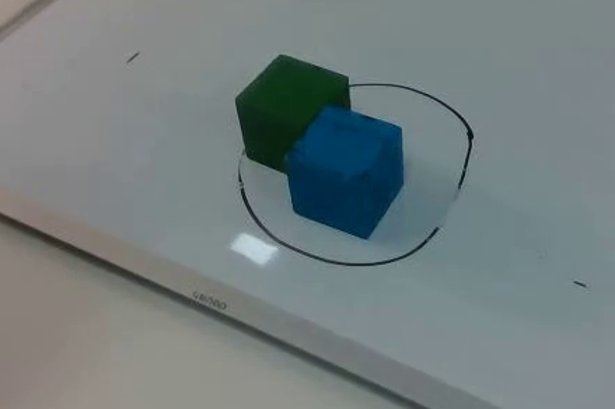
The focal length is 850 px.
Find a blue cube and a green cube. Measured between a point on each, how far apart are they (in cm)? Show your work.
Blue cube: pixel (346, 163), depth ~ 46.3 cm
Green cube: pixel (282, 101), depth ~ 50.1 cm
Gap in the image plane ~ 5.6 cm
Depth gap = 50.1 - 46.3 = 3.8 cm
Total distance = sqrt(gap in the image plane**2 + depth gap**2) = sqrt(5.6**2 + 3.8**2) = 6.8 cm
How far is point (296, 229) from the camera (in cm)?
50.6
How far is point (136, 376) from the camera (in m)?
0.448
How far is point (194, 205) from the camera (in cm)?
52.3
